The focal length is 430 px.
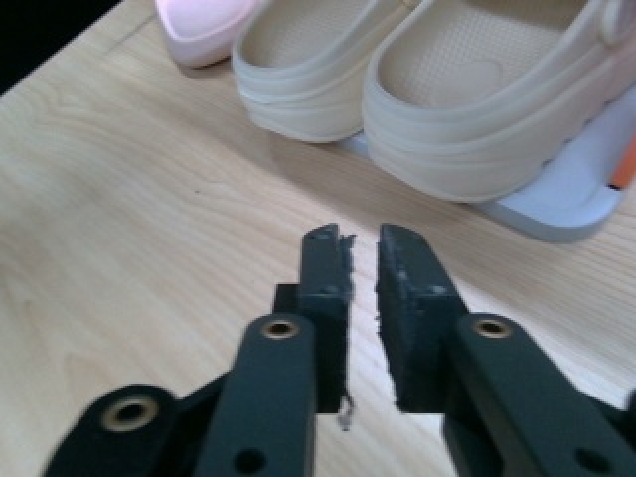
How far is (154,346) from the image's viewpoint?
8.74 inches

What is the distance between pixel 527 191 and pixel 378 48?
9.5 cm

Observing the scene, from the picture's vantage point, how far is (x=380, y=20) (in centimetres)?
20.9

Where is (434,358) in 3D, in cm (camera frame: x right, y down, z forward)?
(2.2, 2.2, 8.0)

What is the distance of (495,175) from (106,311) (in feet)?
0.71

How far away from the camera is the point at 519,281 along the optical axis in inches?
7.33

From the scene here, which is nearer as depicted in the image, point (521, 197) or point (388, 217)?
point (521, 197)

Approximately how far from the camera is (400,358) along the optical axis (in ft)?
0.27

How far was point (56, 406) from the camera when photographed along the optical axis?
0.721ft

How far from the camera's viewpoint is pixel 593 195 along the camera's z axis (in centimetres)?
18.5

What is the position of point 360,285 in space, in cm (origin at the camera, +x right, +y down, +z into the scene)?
(2.1, 2.2, 20.7)

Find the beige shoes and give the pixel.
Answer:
(489, 90)

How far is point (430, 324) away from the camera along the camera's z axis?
0.257ft

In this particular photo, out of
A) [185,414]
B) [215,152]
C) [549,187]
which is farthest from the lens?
[215,152]

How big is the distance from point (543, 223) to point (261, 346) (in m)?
0.16

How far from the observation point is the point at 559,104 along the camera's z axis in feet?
0.56

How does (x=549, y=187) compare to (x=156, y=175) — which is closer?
(x=549, y=187)

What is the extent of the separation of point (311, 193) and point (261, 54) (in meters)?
0.08
